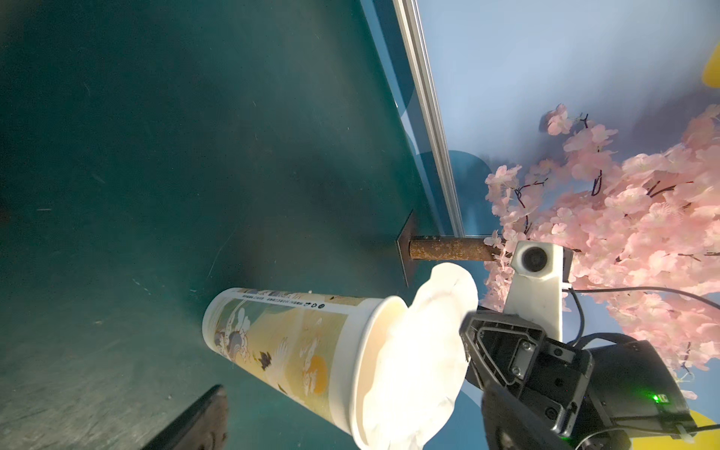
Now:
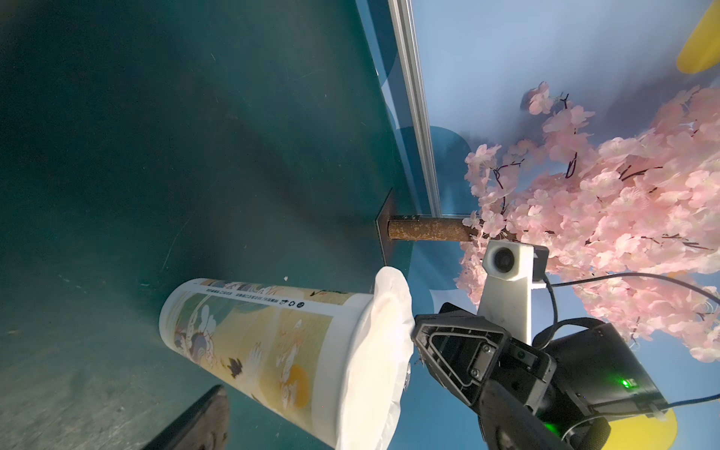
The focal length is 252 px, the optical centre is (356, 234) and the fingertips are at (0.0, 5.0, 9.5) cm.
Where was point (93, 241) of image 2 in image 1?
[158, 252]
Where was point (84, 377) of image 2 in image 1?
[144, 365]
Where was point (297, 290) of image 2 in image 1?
[319, 295]
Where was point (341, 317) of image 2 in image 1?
[355, 315]
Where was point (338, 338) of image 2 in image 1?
[351, 332]
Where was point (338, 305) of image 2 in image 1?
[353, 306]
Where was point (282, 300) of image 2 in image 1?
[306, 303]
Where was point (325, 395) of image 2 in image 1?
[339, 381]
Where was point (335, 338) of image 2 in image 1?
[349, 332]
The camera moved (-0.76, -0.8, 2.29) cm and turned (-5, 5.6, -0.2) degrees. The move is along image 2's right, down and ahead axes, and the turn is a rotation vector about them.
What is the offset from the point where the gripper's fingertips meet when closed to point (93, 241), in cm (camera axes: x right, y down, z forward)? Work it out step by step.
Same point in image 1: (158, 252)
Lens distortion: small
Corrected for the turn = (158, 252) rotated by (5, -5.6, 0.2) degrees = (115, 230)
Shift in x = 115 - 93 = 22 px
Pixels from centre = 115 - 356 = -241 px
Depth = (focal length * move right - pixels from centre * move ahead) / shift = (252 * (-0.76) - (-241) * 2.29) / 22 = (-191.52 - (-551.89)) / 22 = 360.37 / 22 = 16.4 cm
Right of the camera = (x - centre x) * depth / focal length = (93 - 356) * 16.4 / 252 = -17.1 cm
Down from the camera = (y - centre y) * depth / focal length = (241 - 234) * 16.4 / 252 = 0.5 cm
From the fingertips = (right, down, depth) - fingertips = (-17.1, 0.5, 16.4) - (0.0, 5.0, 9.5) = (-17.1, -4.5, 6.9) cm
Would closing now pinch that exact spot? no
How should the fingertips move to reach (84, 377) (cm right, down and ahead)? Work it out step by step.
Same point in image 1: (144, 365)
Lens distortion: small
Corrected for the turn = (144, 365) rotated by (5, -5.6, 0.2) degrees = (108, 348)
Shift in y = 348 - 377 = -29 px
Pixels from centre = 348 - 234 = 114 px
Depth = (focal length * move down - pixels from centre * move ahead) / shift = (252 * (-0.8) - 114 * 2.29) / (-29) = (-201.6 - 261.06) / (-29) = -462.66 / (-29) = 16.0 cm
Right of the camera ≈ -17.4 cm
Down from the camera ≈ 8.5 cm
From the fingertips = (right, down, depth) - fingertips = (-17.4, 8.5, 16.0) - (0.0, 5.0, 9.5) = (-17.4, 3.5, 6.5) cm
Would closing now pinch that exact spot? no
